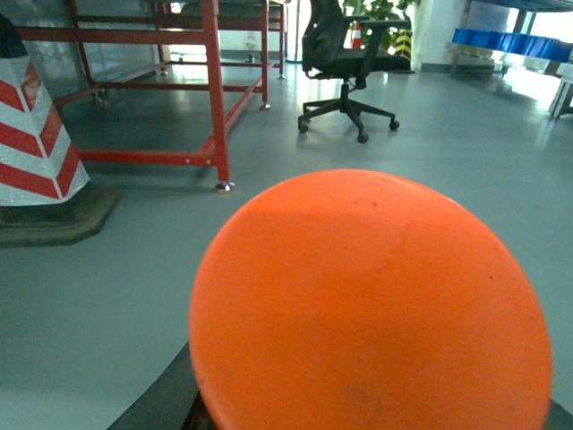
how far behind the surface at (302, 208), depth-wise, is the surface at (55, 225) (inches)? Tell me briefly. By about 42.6 inches.
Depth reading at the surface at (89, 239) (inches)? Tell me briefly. Somewhere near 45.4 inches.
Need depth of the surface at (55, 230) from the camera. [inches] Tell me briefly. About 44.9 inches.
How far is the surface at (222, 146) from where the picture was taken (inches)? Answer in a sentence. The depth is 53.8 inches.
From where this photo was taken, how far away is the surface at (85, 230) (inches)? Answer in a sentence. I'd estimate 45.5 inches.
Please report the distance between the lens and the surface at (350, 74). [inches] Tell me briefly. 79.0 inches.
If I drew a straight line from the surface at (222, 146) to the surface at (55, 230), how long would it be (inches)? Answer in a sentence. It comes to 24.4 inches.
